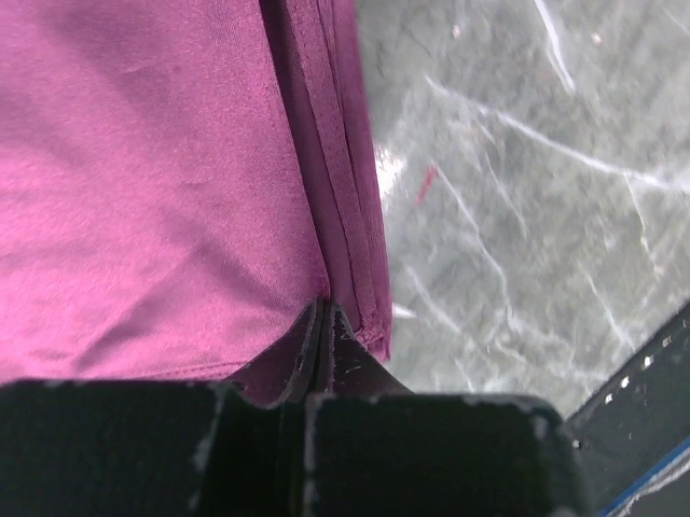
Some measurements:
From the surface at (26, 117) to the surface at (547, 264) it is 7.3 in.
For the surface at (537, 304) versus the surface at (206, 124), the deeper object is the surface at (537, 304).
Seen from the camera, the surface at (547, 264) lies further off than the surface at (176, 177) by about 1.1 in.
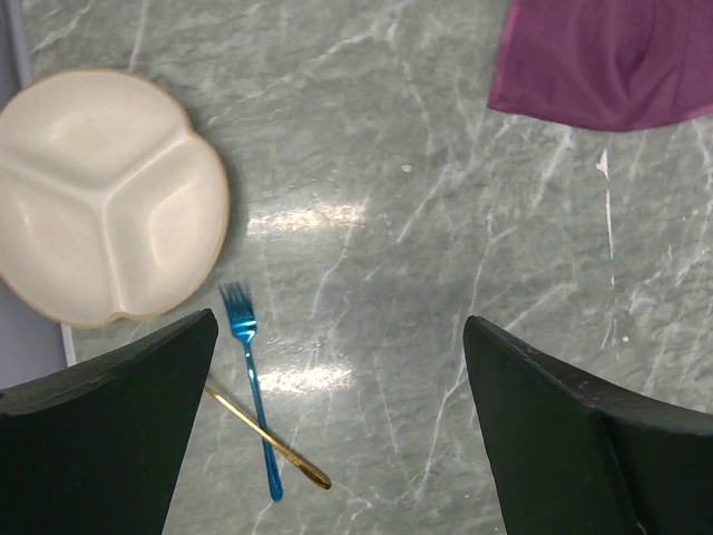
From the surface at (648, 247) to the surface at (386, 300) it is 9.6 in.
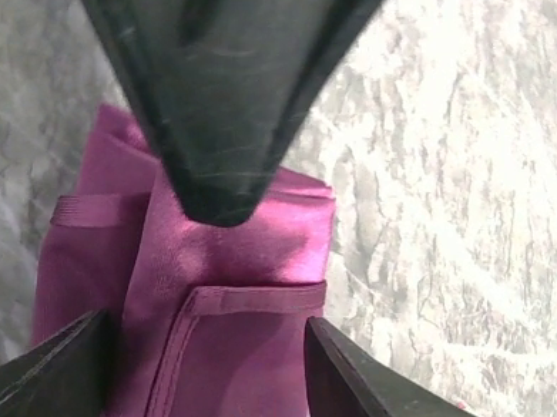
From the surface at (523, 390) to the surface at (362, 278) it is 4.3 in.
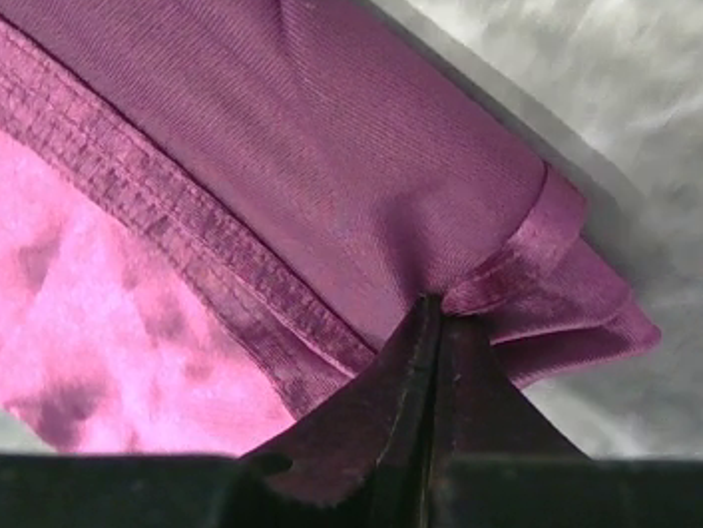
From the surface at (622, 248) to the surface at (397, 447) it is 2.5 in.
